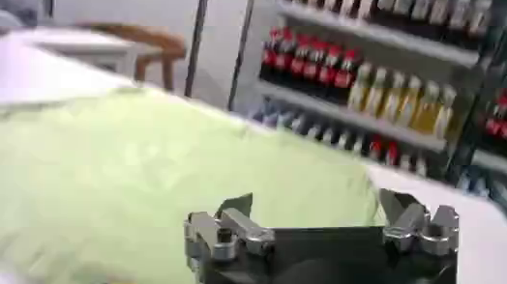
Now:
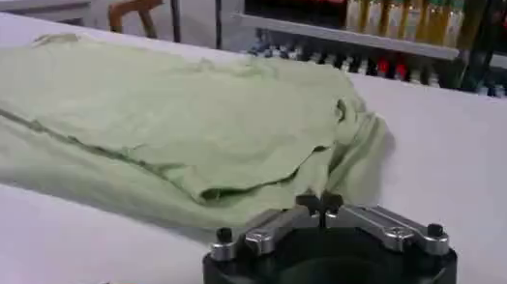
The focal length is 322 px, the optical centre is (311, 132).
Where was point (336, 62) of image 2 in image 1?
[334, 135]
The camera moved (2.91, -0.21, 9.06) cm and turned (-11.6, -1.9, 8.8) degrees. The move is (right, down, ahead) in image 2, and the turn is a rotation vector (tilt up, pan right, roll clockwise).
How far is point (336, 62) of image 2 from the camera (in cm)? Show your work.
Same point in image 1: (334, 135)
Lens distortion: small
Without the rotation = (334, 135) rotated by (11.6, 1.9, -8.8) degrees = (340, 65)
Disparity in x = 340 - 336 = 4 px, too small to triangulate
Estimated depth ≈ 139.8 cm
